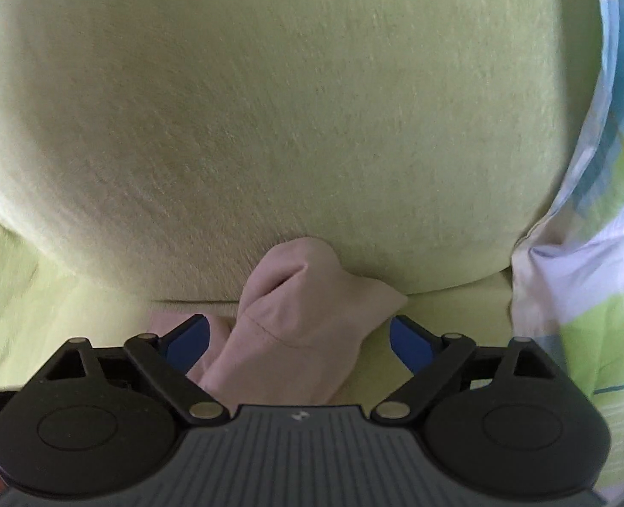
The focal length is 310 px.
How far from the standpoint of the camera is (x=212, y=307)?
295 mm

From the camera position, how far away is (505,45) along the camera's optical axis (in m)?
0.10

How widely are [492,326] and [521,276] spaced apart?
0.04 meters

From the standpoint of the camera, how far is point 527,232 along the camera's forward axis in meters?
0.20

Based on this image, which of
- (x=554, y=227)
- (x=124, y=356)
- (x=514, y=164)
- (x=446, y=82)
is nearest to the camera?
(x=124, y=356)

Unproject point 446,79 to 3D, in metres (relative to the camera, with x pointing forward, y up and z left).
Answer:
(0.130, 0.086, -0.068)

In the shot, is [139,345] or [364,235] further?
[364,235]

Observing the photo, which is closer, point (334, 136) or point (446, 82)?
point (446, 82)

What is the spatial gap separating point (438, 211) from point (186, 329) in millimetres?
164

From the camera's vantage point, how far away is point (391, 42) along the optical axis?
121mm

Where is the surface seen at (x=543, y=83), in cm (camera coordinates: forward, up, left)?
(11.1, 8.5, -12.0)

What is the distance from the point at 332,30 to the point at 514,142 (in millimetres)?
116

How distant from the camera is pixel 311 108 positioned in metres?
0.15

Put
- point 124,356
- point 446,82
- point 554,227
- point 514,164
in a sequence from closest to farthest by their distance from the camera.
point 124,356, point 446,82, point 514,164, point 554,227

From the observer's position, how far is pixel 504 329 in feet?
0.67

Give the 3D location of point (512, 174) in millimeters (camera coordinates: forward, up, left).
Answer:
(161, 47, -124)

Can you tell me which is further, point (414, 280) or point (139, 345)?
point (414, 280)

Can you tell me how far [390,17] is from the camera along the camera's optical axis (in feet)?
0.37

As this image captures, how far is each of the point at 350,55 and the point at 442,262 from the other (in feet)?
0.53

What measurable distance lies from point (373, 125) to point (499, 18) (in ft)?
0.30

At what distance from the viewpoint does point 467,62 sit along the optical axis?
119 mm

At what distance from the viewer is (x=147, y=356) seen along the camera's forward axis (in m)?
0.08

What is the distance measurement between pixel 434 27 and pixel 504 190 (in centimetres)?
11.1
